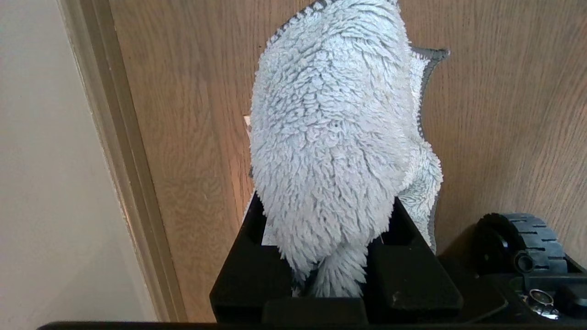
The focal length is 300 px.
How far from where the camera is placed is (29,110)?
298mm

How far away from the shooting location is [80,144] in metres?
0.37

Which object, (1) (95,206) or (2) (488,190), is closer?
(1) (95,206)

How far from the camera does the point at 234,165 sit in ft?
1.65

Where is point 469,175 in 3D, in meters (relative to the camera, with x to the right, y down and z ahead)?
(0.301, 0.009, 0.504)

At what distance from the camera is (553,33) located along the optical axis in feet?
1.35

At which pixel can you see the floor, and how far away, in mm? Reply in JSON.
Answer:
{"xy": [192, 114], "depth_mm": 467}

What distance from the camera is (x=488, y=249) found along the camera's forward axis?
1.563 ft

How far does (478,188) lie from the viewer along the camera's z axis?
1.686 feet

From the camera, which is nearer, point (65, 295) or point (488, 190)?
point (65, 295)

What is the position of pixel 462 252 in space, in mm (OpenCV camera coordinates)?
(326, 158, 569)

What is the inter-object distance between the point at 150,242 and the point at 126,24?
1.110 feet

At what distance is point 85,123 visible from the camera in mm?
378

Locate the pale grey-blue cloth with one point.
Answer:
[330,128]

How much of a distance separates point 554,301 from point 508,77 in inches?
11.90

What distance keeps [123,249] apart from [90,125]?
19.5cm

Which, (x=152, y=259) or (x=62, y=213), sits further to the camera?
(x=152, y=259)

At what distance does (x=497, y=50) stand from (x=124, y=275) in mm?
645

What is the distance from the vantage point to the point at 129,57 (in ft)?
1.41
